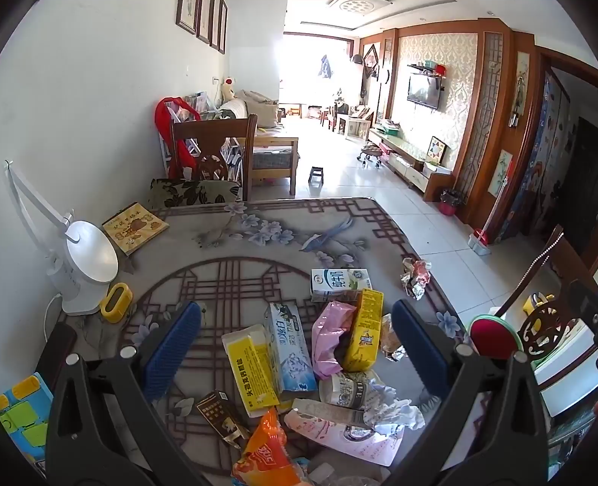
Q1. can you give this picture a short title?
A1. cluttered table in a bright living room

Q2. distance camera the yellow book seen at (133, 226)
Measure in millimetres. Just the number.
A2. 545

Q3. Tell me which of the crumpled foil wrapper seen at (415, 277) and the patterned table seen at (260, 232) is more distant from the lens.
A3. patterned table

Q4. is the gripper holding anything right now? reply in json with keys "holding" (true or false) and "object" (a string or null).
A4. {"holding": false, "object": null}

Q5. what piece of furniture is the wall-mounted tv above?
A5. a long low cabinet

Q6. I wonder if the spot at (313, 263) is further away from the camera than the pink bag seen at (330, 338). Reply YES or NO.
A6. YES

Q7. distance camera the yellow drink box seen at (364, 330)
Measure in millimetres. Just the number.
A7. 316

